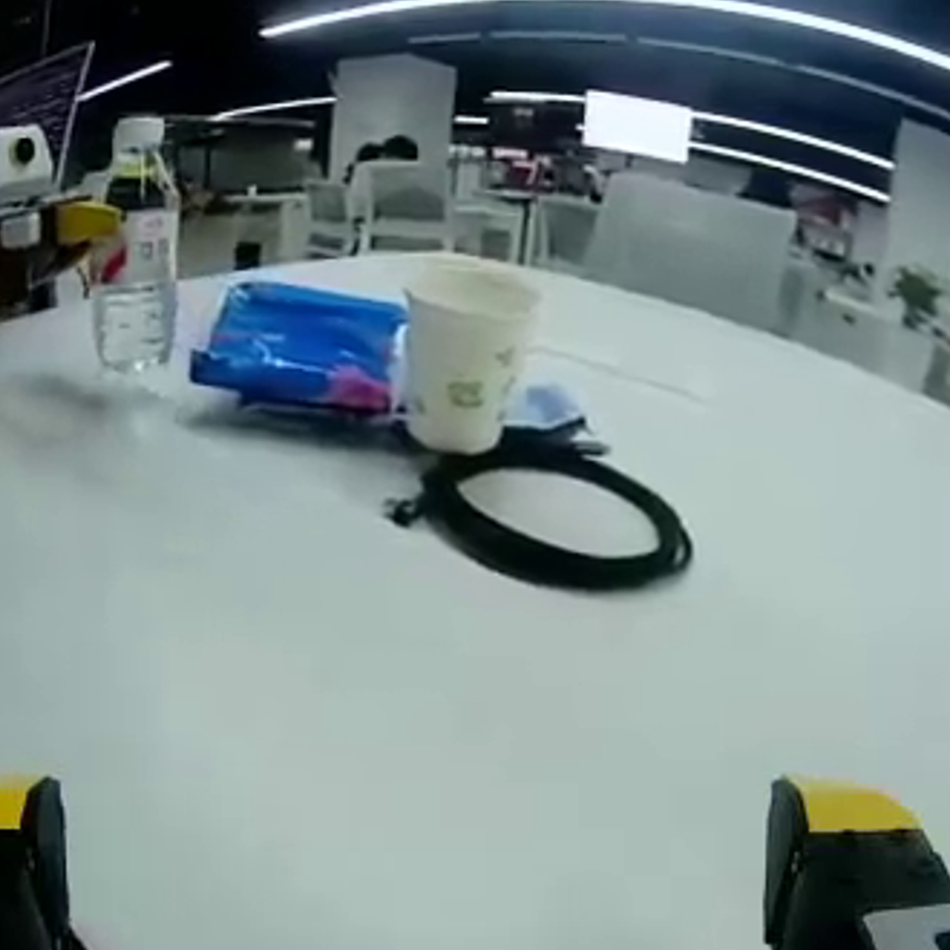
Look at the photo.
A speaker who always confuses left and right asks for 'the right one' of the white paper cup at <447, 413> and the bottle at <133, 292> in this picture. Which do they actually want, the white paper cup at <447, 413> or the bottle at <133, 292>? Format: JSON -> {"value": "the bottle"}
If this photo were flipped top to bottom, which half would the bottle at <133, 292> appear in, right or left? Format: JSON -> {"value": "left"}
